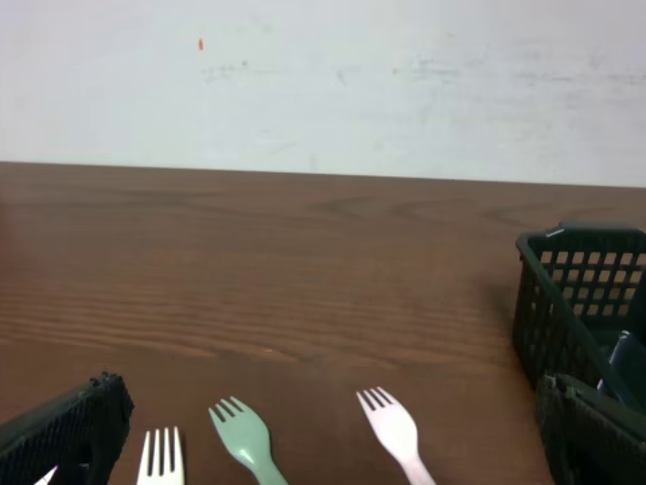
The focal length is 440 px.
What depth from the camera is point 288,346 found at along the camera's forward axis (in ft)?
1.100

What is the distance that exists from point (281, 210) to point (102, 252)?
0.198m

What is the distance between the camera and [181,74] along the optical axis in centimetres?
56.5

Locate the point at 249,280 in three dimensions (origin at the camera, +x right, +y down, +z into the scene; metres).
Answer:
(-0.068, 0.036, 0.406)

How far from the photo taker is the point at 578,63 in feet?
1.701

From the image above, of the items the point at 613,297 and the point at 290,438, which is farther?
the point at 613,297

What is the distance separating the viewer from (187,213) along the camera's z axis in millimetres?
518

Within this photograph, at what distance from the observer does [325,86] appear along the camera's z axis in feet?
1.826

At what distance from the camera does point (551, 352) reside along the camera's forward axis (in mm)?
272

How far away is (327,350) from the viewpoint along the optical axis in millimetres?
331

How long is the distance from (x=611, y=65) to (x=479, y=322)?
388 mm

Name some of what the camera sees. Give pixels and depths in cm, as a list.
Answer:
- black basket [607, 303]: 33.3 cm
- forks [242, 438]: 25.7 cm

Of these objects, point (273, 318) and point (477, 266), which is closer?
point (273, 318)

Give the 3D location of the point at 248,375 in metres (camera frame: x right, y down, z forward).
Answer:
(-0.053, 0.094, 0.310)

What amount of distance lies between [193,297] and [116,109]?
353mm

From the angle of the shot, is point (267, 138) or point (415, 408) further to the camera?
point (267, 138)

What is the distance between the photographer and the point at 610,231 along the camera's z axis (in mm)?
309

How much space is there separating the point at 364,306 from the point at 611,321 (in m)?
0.197
